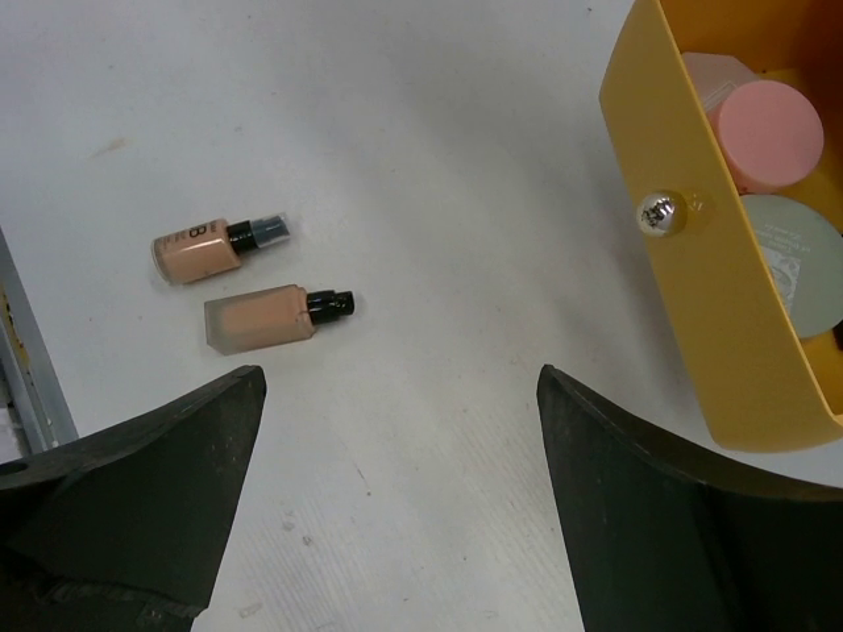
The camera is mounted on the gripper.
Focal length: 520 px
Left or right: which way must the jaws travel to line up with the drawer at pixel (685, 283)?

right

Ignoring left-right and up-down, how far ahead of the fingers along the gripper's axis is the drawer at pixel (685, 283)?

88 mm

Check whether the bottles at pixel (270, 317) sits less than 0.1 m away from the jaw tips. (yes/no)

no

